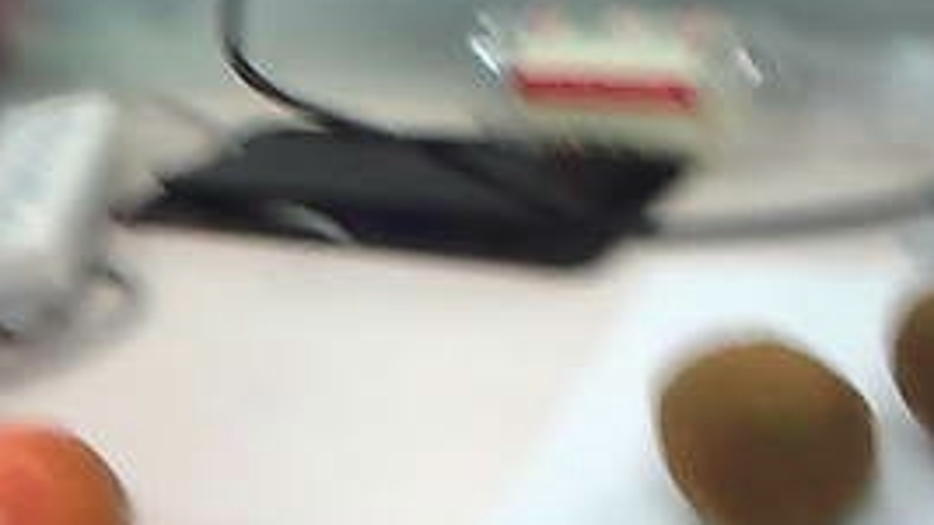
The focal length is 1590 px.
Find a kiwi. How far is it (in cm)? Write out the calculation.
Pixel: (764, 432)
Edges: (673, 379), (852, 507)
Span in pixels = sqrt((852 - 673)^2 + (507 - 379)^2) = 220 px
Real span: about 6.0 cm
Distance from the camera = focal length * real span / span in pixels = 1590 * 6.0 / 220 = 43.4 cm
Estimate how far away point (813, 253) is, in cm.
59.7
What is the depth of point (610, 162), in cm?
68.1
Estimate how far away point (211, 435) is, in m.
0.56
